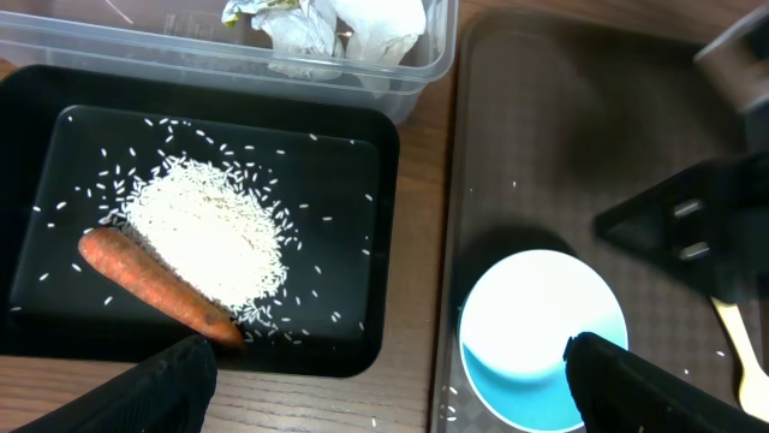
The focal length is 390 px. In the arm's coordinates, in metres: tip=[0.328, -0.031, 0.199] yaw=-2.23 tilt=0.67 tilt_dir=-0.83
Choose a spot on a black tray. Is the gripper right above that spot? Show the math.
Black tray: at (73, 112)
Spot straight below the gripper: (348, 315)
Error right in the picture ≈ -0.214 m
Error up in the picture ≈ 0.149 m
Picture right, in the arm's axes = (cos(yaw), sin(yaw)) = (cos(-2.23), sin(-2.23)) = (-0.612, -0.790)
Picture up, in the arm's axes = (-sin(yaw), cos(yaw)) = (0.790, -0.612)
Move = error right × picture right + error up × picture up = -0.214 × (-0.612, -0.790) + 0.149 × (0.790, -0.612) = (0.249, 0.078) m
Target = tip + move = (0.328, -0.031) + (0.249, 0.078) = (0.577, 0.047) m
Distance to move = √(0.249² + 0.078²) = 0.261 m
Lined up (within 0.02 m)? 0.261 ≥ 0.02, so no
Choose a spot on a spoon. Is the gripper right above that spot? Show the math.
Spoon: at (746, 355)
Spot straight below the gripper: (348, 315)
Error right in the picture ≈ 0.328 m
Error up in the picture ≈ -0.030 m
Picture right, in the arm's axes = (cos(yaw), sin(yaw)) = (cos(-2.23), sin(-2.23)) = (-0.612, -0.790)
Picture up, in the arm's axes = (-sin(yaw), cos(yaw)) = (0.790, -0.612)
Move = error right × picture right + error up × picture up = 0.328 × (-0.612, -0.790) + (-0.030) × (0.790, -0.612) = (-0.224, -0.241) m
Target = tip + move = (0.328, -0.031) + (-0.224, -0.241) = (0.104, -0.272) m
Distance to move = √((-0.224)² + (-0.241)²) = 0.329 m
Lined up (within 0.02 m)? 0.329 ≥ 0.02, so no
